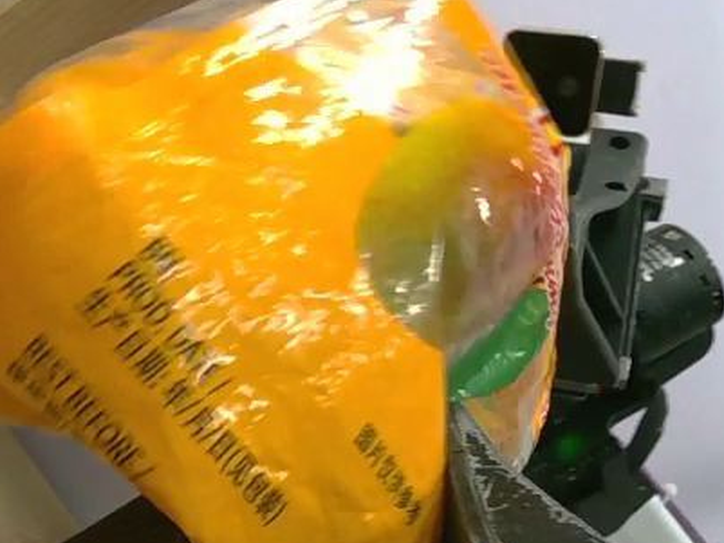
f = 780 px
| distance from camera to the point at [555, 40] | 32.4cm |
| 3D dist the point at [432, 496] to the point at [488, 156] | 5.6cm |
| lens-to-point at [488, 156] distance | 12.3cm |
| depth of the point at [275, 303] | 9.1cm |
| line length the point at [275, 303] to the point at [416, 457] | 2.5cm |
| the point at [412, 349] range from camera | 10.0cm |
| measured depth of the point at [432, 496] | 9.4cm |
